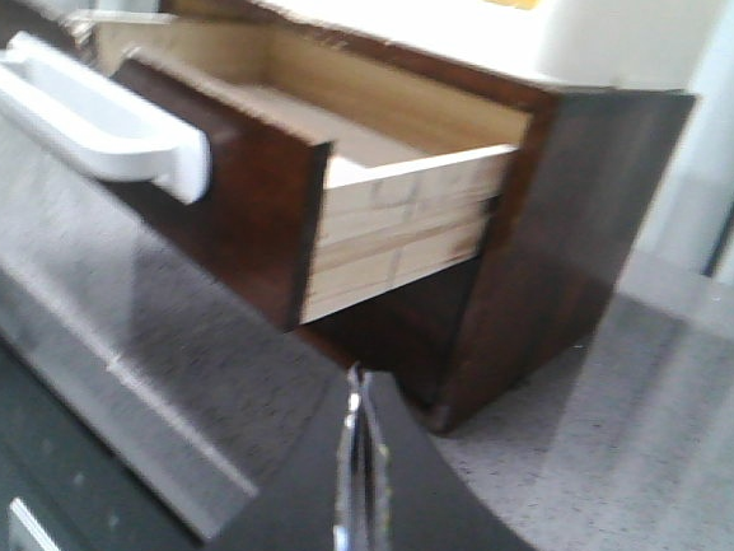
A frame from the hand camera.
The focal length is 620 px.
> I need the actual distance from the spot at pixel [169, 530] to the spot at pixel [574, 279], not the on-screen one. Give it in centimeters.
31.5 cm
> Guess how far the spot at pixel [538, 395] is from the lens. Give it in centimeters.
44.2 cm
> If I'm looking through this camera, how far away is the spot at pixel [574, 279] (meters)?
0.435 m
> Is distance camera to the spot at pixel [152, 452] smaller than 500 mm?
yep
